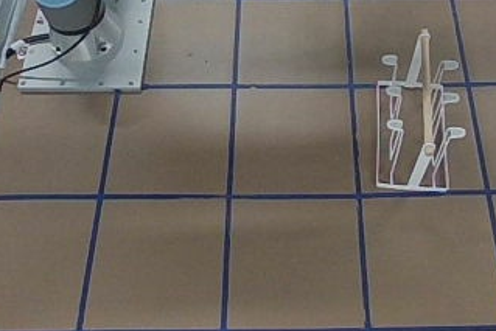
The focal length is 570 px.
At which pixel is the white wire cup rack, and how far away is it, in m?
(411, 131), 1.119 m
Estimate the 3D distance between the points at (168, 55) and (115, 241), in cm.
40.9
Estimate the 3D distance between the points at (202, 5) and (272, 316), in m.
0.689
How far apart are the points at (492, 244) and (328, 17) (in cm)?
57.9
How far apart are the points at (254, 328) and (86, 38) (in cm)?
64.3
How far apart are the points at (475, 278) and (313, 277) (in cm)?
27.7
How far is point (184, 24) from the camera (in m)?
1.261
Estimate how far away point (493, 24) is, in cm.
125.2
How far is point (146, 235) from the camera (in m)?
1.028
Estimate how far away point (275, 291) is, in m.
0.977
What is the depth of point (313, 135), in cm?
112.4
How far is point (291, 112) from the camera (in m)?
1.149
